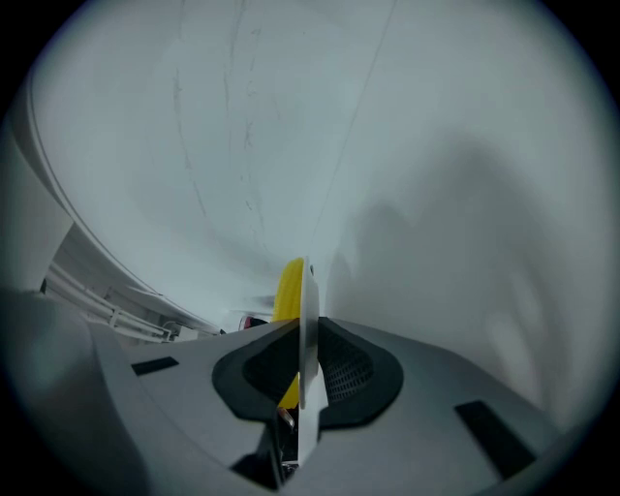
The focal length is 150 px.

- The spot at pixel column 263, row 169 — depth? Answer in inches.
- ~10.4in
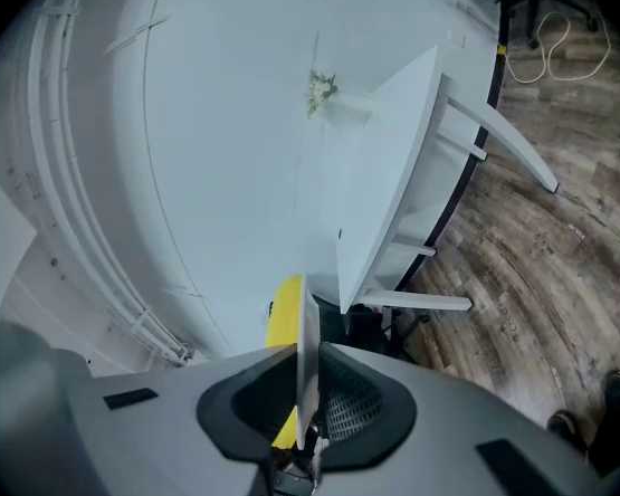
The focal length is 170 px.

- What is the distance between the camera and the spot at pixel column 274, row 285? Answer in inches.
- ~65.0in
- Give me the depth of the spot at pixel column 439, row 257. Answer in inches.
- ~46.1in
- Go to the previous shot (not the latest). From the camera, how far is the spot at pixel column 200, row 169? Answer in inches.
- ~9.9in
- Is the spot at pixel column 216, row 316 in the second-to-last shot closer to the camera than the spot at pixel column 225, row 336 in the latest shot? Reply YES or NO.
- YES
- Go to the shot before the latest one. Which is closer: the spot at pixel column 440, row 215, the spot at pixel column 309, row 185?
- The spot at pixel column 440, row 215
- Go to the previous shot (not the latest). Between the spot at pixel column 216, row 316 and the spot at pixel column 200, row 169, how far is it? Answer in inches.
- ~79.2in
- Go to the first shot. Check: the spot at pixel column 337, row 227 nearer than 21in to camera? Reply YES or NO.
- YES
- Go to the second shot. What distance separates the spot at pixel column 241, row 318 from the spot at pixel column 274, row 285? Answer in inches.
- ~39.6in
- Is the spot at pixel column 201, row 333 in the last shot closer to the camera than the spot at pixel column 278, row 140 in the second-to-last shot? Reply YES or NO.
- NO
